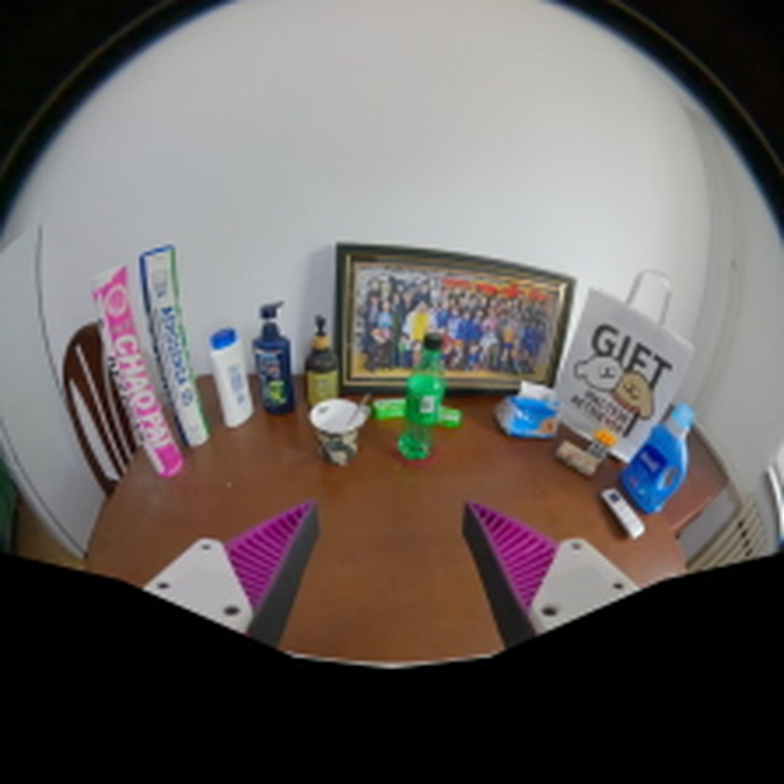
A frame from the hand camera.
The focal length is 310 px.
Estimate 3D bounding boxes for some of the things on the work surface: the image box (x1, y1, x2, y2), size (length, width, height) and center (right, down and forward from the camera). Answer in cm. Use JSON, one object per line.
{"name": "paper cup", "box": [312, 399, 368, 466], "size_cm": [9.2, 9.2, 9.4], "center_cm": [-9.8, 7.9, 56.0]}

